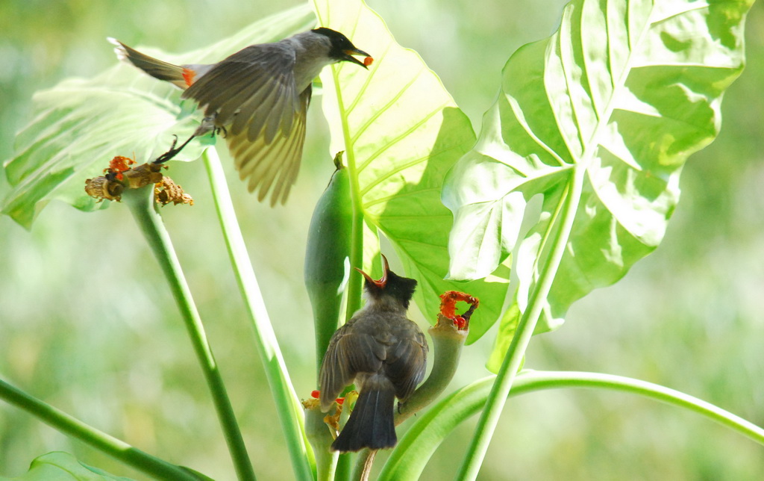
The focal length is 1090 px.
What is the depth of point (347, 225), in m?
0.845
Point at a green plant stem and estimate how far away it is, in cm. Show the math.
Pixel: (262, 326)
Edges: (207, 149), (308, 477)
Span in the image = √((308 − 207)² + (477 − 149)²) = 343 px
Physical span ≈ 26.3 cm
Depth = focal length × physical span ÷ span in the image = 1090 × 26.3 ÷ 343 = 83.6 cm
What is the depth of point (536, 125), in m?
0.868
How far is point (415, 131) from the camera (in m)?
0.939
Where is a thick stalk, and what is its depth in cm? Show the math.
Pixel: (522, 334)
Edges: (468, 477), (584, 167)
Span in the image = √((584 − 468)² + (477 − 167)²) = 331 px
Physical span ≈ 22.8 cm
Depth = focal length × physical span ÷ span in the image = 1090 × 22.8 ÷ 331 = 75.1 cm
